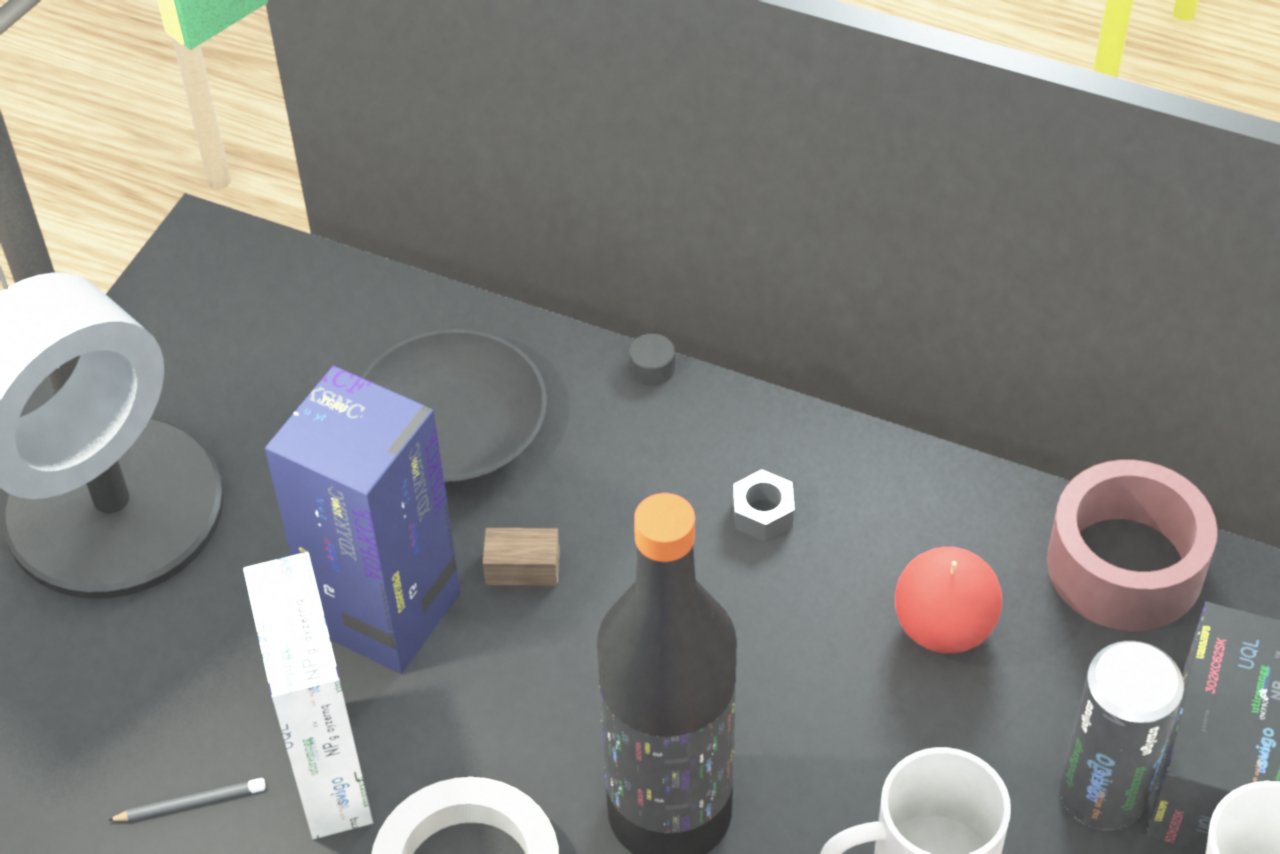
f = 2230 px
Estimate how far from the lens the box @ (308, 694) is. Close to 1.23 metres.
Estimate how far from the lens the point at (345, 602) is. Close to 1.38 metres.
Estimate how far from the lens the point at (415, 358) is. Close to 1.56 metres.
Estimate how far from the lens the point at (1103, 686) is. Close to 1.25 metres.
